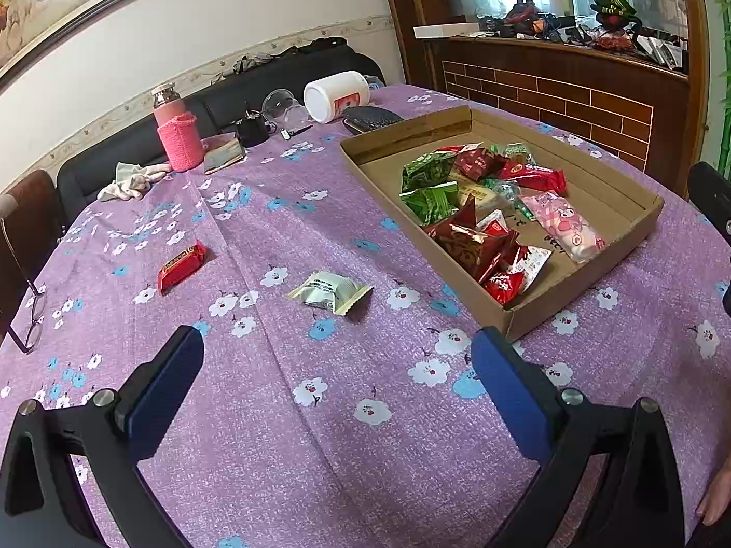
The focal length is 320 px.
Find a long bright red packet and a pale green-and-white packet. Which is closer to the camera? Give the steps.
Long bright red packet: pixel (532, 172), depth ≈ 26.7 cm
Pale green-and-white packet: pixel (330, 290), depth ≈ 21.2 cm
Comparison: 21.2 < 26.7
Closer to the camera: pale green-and-white packet
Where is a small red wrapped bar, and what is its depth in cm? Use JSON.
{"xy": [180, 265], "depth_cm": 29.5}
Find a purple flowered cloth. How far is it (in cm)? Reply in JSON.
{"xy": [289, 431], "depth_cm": 15.5}
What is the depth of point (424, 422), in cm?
14.2
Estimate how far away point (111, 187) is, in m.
0.58
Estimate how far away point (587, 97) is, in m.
0.64
